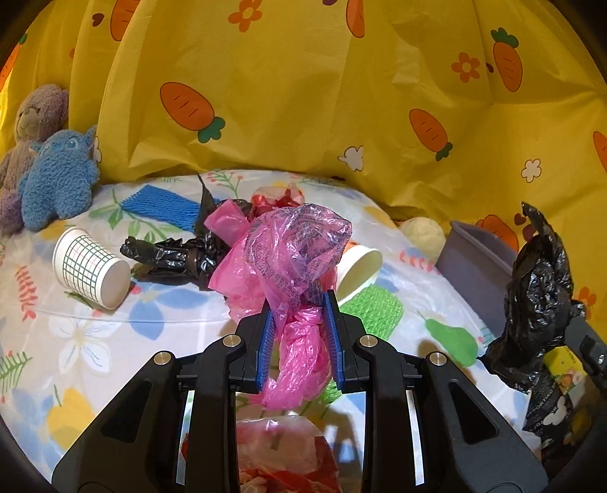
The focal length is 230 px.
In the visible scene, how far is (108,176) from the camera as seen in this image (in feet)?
1.06

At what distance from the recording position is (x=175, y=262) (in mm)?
207

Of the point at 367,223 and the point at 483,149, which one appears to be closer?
the point at 367,223

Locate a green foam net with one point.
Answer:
[376,307]

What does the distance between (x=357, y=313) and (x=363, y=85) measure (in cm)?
38.6

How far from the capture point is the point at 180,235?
28.1cm

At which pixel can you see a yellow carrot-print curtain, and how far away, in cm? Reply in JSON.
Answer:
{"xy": [303, 94], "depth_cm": 33.9}

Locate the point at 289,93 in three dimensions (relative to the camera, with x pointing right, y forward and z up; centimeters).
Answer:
(-1.9, 34.1, 25.6)

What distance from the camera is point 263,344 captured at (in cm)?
7.8

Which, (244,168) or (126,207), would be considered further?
(244,168)

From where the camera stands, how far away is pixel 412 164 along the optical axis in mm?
519

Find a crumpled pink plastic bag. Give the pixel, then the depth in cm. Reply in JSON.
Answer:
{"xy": [292, 258], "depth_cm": 10.3}

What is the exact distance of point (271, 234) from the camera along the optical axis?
0.11 m

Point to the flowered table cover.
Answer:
(87,341)

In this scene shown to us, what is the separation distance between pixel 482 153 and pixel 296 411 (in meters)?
0.70

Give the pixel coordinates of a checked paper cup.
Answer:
[91, 267]

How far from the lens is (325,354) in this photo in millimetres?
103

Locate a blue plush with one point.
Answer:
(57, 178)

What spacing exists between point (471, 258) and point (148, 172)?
1.858 feet

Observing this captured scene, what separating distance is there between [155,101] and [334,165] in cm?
38.5

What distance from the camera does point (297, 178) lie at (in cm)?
45.7

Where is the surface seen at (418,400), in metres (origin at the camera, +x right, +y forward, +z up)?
(0.040, 0.057, -0.054)

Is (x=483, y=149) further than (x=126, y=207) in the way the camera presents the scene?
Yes
